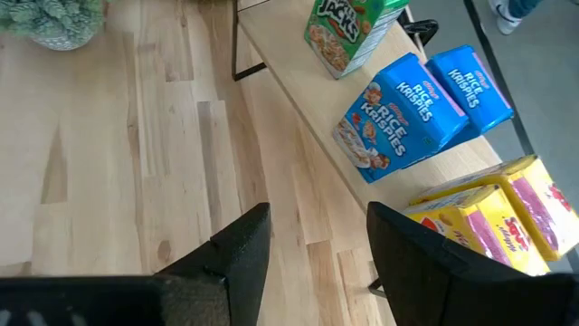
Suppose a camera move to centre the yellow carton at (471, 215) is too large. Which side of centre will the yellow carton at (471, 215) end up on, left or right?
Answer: Left.
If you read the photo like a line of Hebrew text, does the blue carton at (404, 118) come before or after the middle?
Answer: Before.
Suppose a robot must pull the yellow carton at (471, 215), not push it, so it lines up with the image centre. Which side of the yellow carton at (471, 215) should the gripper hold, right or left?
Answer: Left.
